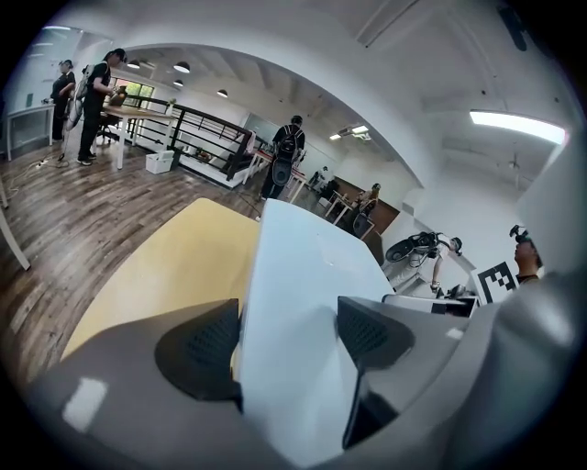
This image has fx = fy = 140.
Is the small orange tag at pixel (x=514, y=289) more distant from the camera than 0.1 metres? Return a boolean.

Not in this picture.

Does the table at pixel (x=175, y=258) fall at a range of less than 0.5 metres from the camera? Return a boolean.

True

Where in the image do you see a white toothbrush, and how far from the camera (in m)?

Not found.

